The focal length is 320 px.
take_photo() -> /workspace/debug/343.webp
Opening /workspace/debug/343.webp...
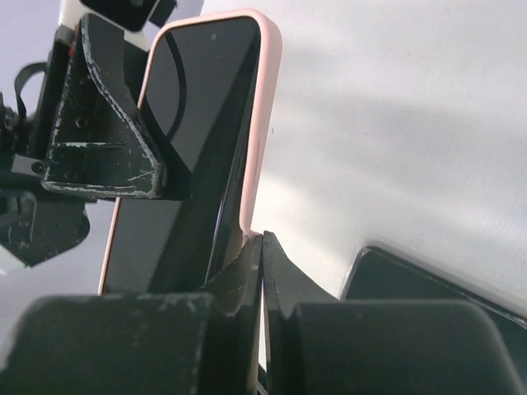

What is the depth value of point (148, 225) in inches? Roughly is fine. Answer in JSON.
{"result_in": 6}
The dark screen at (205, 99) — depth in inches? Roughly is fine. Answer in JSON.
{"result_in": 6}
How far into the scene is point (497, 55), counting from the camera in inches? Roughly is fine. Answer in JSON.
{"result_in": 10}
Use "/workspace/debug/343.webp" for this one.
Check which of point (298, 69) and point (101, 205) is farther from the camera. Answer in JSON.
{"result": "point (101, 205)"}
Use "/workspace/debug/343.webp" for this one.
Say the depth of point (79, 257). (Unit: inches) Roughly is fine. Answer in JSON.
{"result_in": 28}
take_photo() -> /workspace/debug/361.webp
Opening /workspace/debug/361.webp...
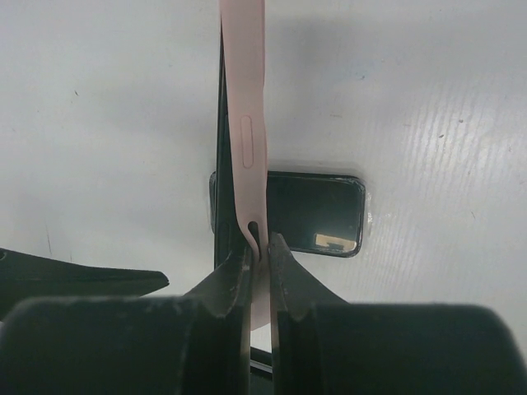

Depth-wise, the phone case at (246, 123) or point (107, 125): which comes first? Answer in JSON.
{"result": "phone case at (246, 123)"}
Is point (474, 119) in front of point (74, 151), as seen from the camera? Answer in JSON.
{"result": true}
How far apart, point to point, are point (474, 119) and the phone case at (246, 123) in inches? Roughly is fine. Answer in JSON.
{"result_in": 9}
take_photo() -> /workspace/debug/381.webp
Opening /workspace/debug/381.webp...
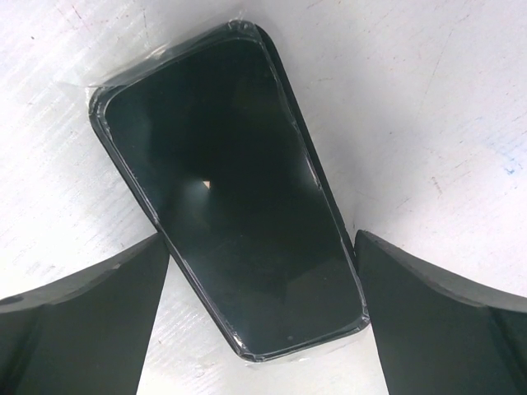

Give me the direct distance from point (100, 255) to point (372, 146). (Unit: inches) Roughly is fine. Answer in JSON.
{"result_in": 5}
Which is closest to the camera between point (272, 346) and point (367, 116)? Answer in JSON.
{"result": "point (367, 116)"}
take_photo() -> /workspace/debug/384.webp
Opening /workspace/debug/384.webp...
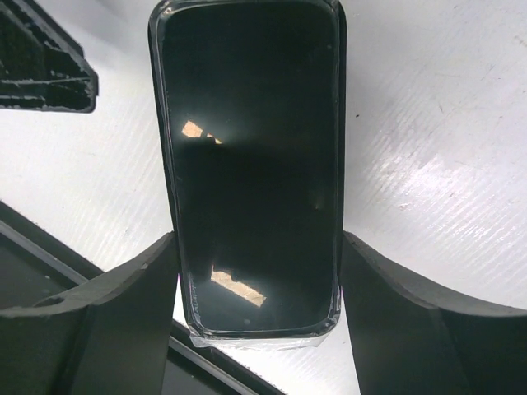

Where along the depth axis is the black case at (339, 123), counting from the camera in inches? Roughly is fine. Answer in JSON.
{"result_in": 5}
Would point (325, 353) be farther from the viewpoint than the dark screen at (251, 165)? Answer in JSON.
{"result": true}
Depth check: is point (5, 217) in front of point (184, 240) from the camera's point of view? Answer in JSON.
{"result": false}
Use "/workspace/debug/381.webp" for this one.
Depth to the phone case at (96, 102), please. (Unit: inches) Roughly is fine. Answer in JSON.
{"result_in": 5}
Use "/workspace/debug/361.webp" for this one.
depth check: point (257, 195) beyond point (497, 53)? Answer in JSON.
{"result": false}
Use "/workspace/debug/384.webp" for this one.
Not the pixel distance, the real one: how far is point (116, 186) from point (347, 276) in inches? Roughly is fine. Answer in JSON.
{"result_in": 6}
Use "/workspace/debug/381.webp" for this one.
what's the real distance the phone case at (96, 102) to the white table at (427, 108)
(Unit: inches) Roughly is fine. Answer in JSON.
{"result_in": 5}
